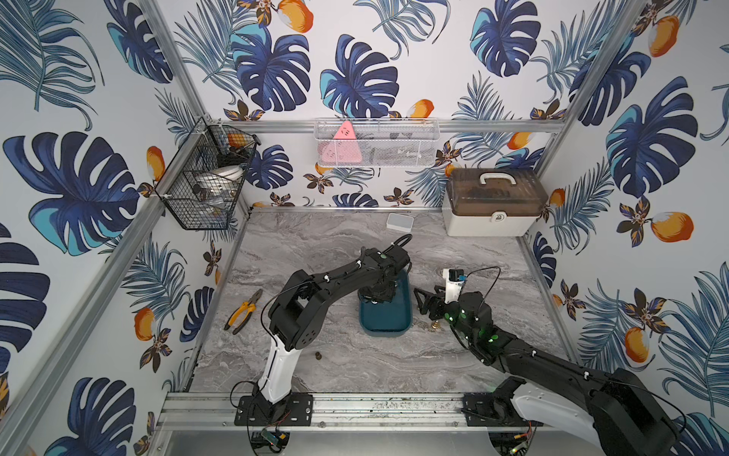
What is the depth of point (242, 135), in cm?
95.5
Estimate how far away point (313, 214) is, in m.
1.23
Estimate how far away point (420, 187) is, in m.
1.19
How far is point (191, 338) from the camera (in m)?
0.90
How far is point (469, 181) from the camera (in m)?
1.02
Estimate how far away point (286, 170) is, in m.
1.13
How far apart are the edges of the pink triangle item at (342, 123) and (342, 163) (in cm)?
12.2
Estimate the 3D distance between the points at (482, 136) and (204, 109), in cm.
94.0
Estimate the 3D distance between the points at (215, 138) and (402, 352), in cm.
93.3
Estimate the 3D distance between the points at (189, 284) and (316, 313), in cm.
59.3
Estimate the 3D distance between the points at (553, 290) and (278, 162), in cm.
113.5
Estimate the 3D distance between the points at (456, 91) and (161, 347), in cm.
112.6
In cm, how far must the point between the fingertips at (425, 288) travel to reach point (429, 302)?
9.6
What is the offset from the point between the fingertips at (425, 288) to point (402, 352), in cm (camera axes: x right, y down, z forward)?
-6.6, 19.8, 1.7
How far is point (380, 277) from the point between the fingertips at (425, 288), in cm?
22.9
